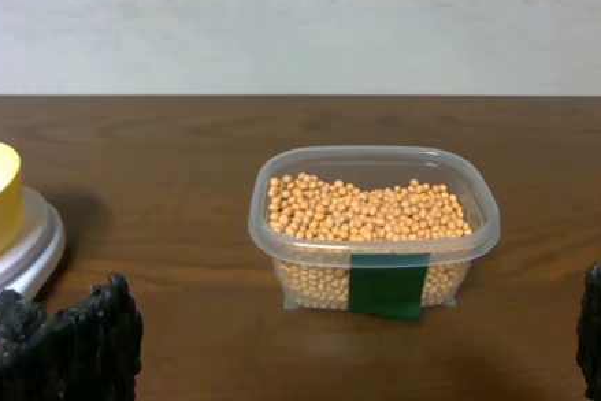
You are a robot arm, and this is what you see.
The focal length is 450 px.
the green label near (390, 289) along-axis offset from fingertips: 0.145 metres
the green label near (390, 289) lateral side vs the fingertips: right
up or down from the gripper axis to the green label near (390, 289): down
